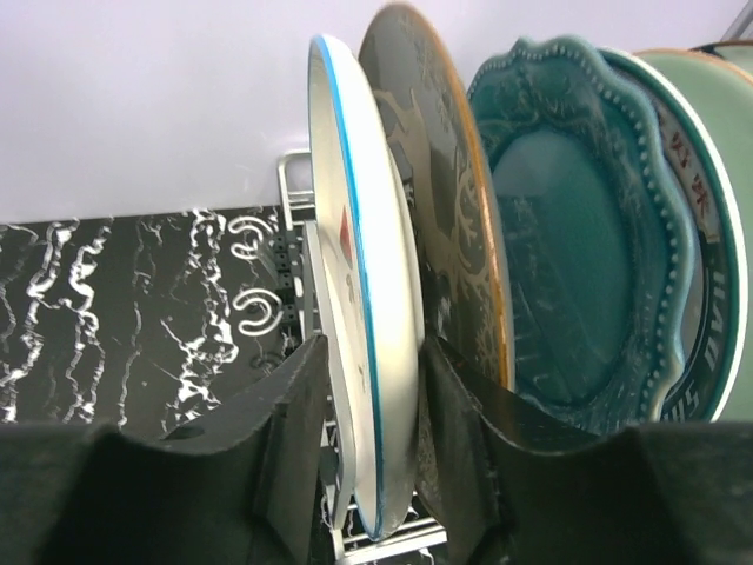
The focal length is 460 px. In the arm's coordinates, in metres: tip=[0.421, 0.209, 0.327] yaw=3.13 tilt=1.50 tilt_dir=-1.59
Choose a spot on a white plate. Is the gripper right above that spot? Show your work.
White plate: at (365, 236)
Spot straight below the gripper: (375, 347)
Offset right in the image ≈ -0.005 m
Offset up in the image ≈ 0.010 m
Image right, in the arm's axes = (cos(yaw), sin(yaw)) = (cos(3.13), sin(3.13)) = (-1.000, 0.012)
Image up, in the arm's axes = (-sin(yaw), cos(yaw)) = (-0.012, -1.000)
Move = offset right · image right + offset up · image up = -0.005 · (-1.000, 0.012) + 0.010 · (-0.012, -1.000) = (0.005, -0.010) m
Goal = tip + move = (0.421, 0.209) + (0.005, -0.010) = (0.426, 0.199) m
Distance to move = √(0.005² + (-0.010)²) = 0.011 m
Lined up (within 0.02 m)? 0.011 < 0.02, so yes
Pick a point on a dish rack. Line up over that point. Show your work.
Dish rack: at (335, 518)
Spot straight below the gripper: (375, 347)
Offset right in the image ≈ -0.011 m
Offset up in the image ≈ -0.021 m
Image right, in the arm's axes = (cos(yaw), sin(yaw)) = (cos(3.13), sin(3.13)) = (-1.000, 0.012)
Image up, in the arm's axes = (-sin(yaw), cos(yaw)) = (-0.012, -1.000)
Move = offset right · image right + offset up · image up = -0.011 · (-1.000, 0.012) + (-0.021) · (-0.012, -1.000) = (0.011, 0.021) m
Goal = tip + move = (0.421, 0.209) + (0.011, 0.021) = (0.432, 0.230) m
Distance to move = √(0.011² + 0.021²) = 0.024 m
Lined up before moving (within 0.02 m)? 0.024 ≥ 0.02, so no
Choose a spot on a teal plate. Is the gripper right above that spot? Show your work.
Teal plate: at (597, 223)
Spot straight below the gripper: (375, 347)
Offset right in the image ≈ 0.083 m
Offset up in the image ≈ 0.050 m
Image right, in the arm's axes = (cos(yaw), sin(yaw)) = (cos(3.13), sin(3.13)) = (-1.000, 0.012)
Image up, in the arm's axes = (-sin(yaw), cos(yaw)) = (-0.012, -1.000)
Move = offset right · image right + offset up · image up = 0.083 · (-1.000, 0.012) + 0.050 · (-0.012, -1.000) = (-0.084, -0.049) m
Goal = tip + move = (0.421, 0.209) + (-0.084, -0.049) = (0.337, 0.160) m
Distance to move = √((-0.084)² + (-0.049)²) = 0.097 m
Lined up (within 0.02 m)? 0.097 ≥ 0.02, so no
